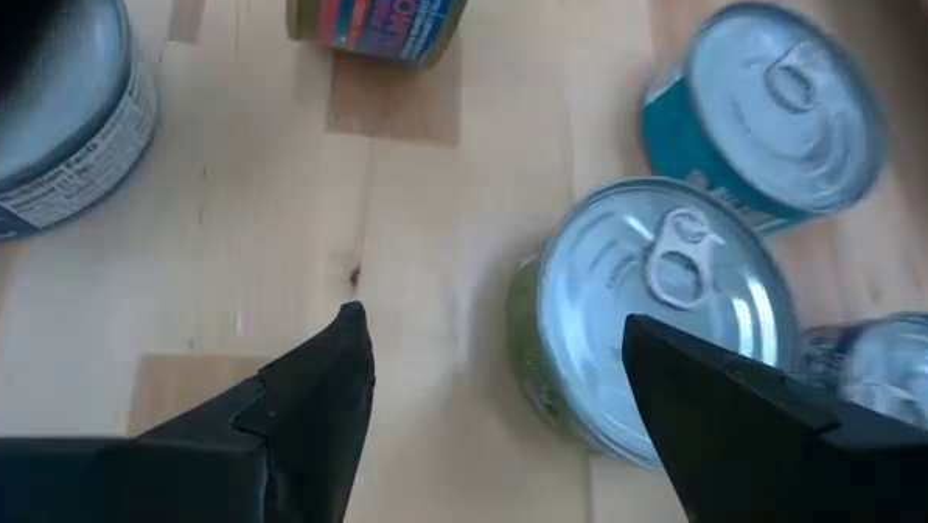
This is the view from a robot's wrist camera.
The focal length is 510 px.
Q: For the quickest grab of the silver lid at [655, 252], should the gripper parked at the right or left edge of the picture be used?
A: Right.
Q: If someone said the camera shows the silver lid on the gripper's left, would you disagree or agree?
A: Disagree.
